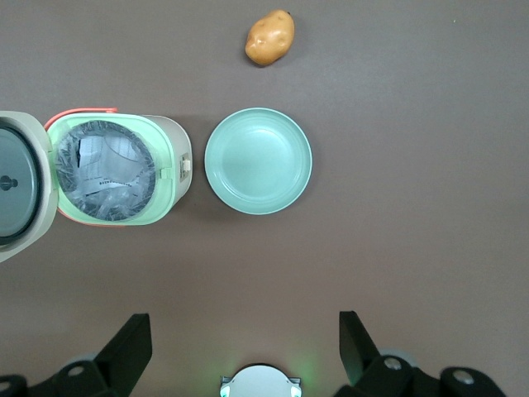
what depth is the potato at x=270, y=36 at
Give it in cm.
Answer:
roughly 50.7 centimetres
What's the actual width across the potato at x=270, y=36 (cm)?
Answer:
roughly 9.1 centimetres
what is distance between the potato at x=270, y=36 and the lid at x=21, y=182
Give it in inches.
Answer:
roughly 16.0 inches
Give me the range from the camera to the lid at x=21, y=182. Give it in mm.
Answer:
roughly 389 millimetres
